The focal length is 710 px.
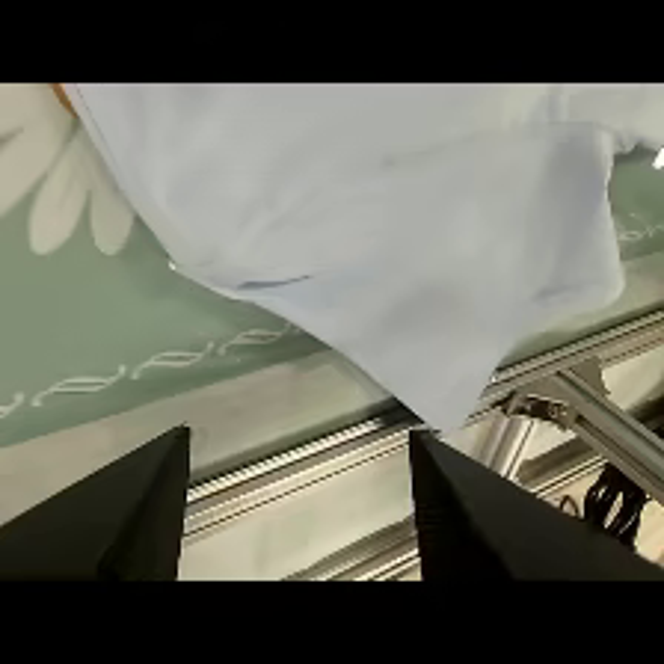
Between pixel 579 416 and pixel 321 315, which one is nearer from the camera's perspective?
pixel 321 315

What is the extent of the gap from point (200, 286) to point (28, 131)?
8.1 cm

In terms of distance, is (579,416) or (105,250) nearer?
(105,250)

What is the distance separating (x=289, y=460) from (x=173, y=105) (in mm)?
189

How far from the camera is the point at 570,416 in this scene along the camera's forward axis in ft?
1.483

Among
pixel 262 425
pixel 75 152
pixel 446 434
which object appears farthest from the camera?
pixel 446 434

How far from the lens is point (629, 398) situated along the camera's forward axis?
55.3cm

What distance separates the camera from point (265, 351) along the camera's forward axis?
29.5 centimetres

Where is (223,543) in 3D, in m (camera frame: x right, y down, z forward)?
(-0.044, 0.103, 0.364)

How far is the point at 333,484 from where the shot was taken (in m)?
0.388

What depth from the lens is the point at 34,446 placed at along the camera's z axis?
255 mm

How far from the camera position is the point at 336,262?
28.8 centimetres

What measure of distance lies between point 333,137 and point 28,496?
174 millimetres

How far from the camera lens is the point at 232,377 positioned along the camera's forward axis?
29.3 cm

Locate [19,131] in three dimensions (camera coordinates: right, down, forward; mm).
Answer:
(-79, -58, 194)

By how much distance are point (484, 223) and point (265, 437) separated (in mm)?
140

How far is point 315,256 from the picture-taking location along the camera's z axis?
0.280m

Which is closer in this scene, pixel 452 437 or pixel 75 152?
pixel 75 152

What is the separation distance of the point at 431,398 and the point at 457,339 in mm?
34

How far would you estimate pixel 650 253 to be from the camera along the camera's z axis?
0.431 m

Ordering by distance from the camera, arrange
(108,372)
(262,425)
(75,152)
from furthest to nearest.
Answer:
1. (262,425)
2. (108,372)
3. (75,152)

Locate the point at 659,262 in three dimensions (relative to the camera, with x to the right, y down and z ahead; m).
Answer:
(0.219, -0.051, 0.445)

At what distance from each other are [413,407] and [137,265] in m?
0.180
